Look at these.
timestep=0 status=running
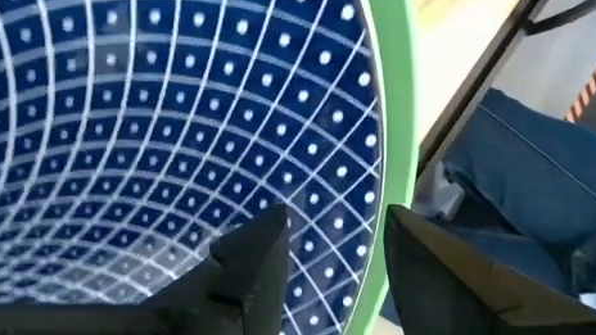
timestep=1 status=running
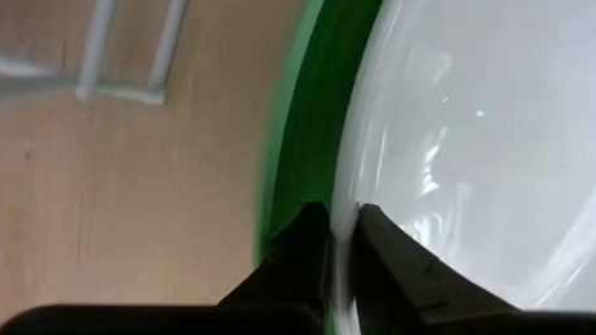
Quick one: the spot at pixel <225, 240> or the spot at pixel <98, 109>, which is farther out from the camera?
the spot at pixel <225, 240>

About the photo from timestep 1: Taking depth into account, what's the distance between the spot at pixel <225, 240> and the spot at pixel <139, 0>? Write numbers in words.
ten centimetres

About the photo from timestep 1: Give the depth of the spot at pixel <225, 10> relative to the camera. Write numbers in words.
fourteen centimetres

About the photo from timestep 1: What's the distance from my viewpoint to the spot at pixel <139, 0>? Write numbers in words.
fourteen centimetres

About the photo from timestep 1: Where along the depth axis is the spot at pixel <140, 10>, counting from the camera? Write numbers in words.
fourteen centimetres

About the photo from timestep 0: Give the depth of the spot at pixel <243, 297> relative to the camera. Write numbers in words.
six centimetres

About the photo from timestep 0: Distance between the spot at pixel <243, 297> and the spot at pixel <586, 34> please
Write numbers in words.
one hundred ninety-seven centimetres

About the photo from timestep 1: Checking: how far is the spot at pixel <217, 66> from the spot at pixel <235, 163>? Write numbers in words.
four centimetres

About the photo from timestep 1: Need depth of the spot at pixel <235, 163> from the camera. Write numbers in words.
sixteen centimetres

